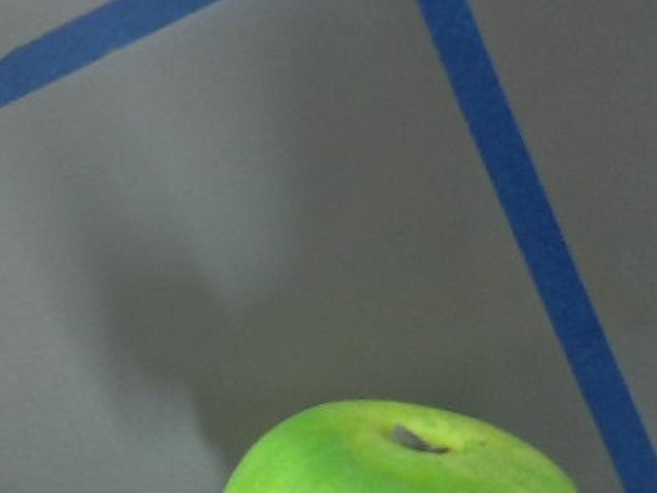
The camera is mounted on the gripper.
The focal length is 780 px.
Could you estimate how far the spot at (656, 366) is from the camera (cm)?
18.1

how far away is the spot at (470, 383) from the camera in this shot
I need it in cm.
18.3

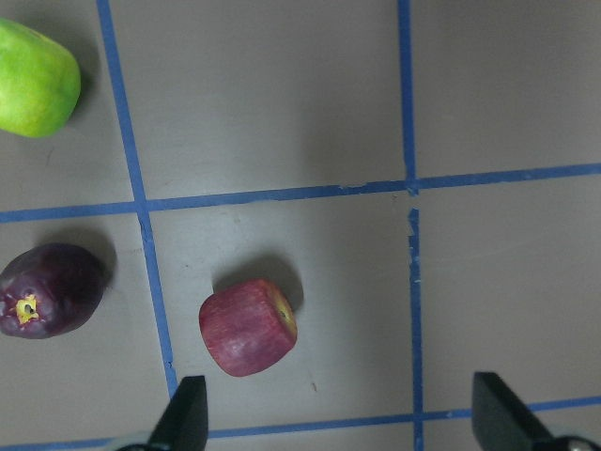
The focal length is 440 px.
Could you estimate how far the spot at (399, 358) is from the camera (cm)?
43.1

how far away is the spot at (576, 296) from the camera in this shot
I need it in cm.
42.0

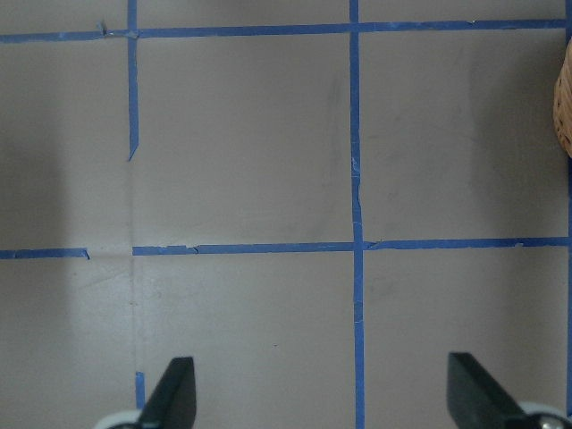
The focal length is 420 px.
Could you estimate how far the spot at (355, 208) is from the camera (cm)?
45.8

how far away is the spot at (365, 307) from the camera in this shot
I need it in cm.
46.2

